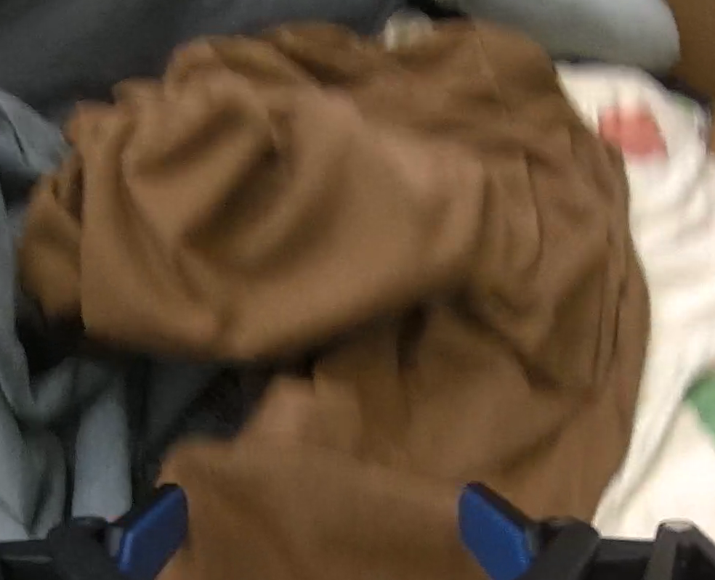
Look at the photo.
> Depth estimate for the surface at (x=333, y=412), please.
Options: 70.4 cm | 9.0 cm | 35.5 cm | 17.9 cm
17.9 cm
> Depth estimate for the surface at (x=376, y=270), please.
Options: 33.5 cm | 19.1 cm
19.1 cm
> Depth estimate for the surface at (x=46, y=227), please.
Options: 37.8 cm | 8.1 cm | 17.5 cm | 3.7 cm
17.5 cm
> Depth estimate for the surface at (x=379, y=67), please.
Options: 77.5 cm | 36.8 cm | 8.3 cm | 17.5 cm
36.8 cm
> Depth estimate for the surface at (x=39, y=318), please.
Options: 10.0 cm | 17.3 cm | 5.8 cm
17.3 cm
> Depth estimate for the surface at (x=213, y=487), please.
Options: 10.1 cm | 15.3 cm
15.3 cm
